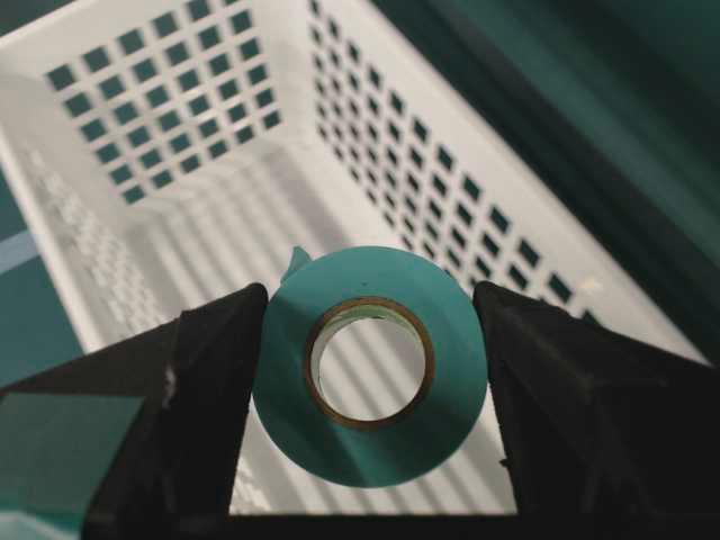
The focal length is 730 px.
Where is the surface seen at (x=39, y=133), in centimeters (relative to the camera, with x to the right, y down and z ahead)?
(-12.5, -5.8, 28.9)

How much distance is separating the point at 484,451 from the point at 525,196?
0.131 metres

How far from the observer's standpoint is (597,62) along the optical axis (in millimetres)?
336

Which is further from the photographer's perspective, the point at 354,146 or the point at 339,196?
the point at 339,196

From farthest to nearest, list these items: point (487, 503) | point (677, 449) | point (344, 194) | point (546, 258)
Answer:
1. point (344, 194)
2. point (487, 503)
3. point (546, 258)
4. point (677, 449)

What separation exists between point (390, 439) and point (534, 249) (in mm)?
114

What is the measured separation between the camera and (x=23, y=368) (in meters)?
0.347

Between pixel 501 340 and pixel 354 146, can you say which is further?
pixel 354 146

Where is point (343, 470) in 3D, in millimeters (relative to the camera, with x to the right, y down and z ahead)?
(-2, 36, 138)

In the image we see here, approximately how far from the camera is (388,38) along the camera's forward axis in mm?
252

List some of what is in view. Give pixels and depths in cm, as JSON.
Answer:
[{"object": "open white basket", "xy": [204, 215], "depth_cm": 37.2}, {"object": "teal tape", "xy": [370, 365], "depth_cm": 32.9}]

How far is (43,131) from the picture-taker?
0.293m

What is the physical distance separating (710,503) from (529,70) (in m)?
0.314

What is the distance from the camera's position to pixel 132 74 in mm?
307

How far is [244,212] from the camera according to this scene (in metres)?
0.371

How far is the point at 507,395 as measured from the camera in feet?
0.445

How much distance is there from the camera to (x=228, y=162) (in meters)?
0.378

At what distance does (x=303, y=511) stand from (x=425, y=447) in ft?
0.593
